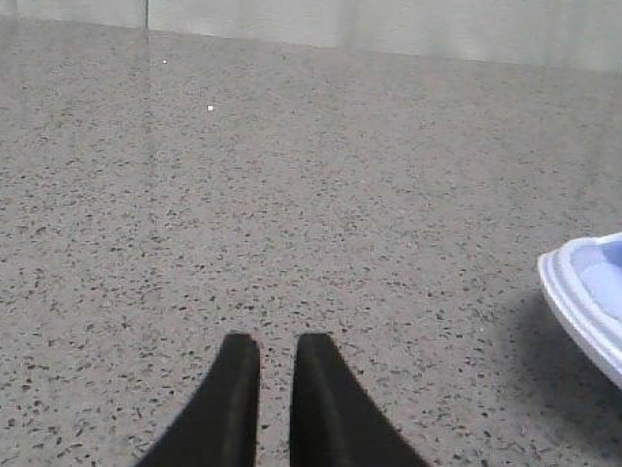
What's the camera depth reading for the surface at x=34, y=207?
A. 60.4 centimetres B. 15.7 centimetres C. 8.0 centimetres D. 30.8 centimetres
=> D
The surface at x=36, y=149 — depth?
A. 15.7 centimetres B. 23.9 centimetres C. 36.3 centimetres
=> C
What's the camera depth reading for the surface at x=36, y=289?
A. 25.4 centimetres B. 5.5 centimetres C. 15.3 centimetres D. 9.2 centimetres
=> A
What depth does the camera see the surface at x=394, y=411 at?
A. 12.9 centimetres B. 65.3 centimetres C. 22.1 centimetres D. 38.0 centimetres
=> C
Is the distance from the camera to the surface at x=304, y=138 smaller than the distance from the camera to the surface at x=270, y=448?
A. Yes B. No
=> B
how far away is the surface at x=531, y=263 from the camera in this shot
A. 20.7 centimetres B. 47.4 centimetres C. 31.3 centimetres
=> C
I need the actual distance from the surface at x=304, y=138 to the surface at x=36, y=289, not the on-screen one.
A. 40.6 centimetres B. 5.5 centimetres C. 10.7 centimetres D. 20.8 centimetres
=> D
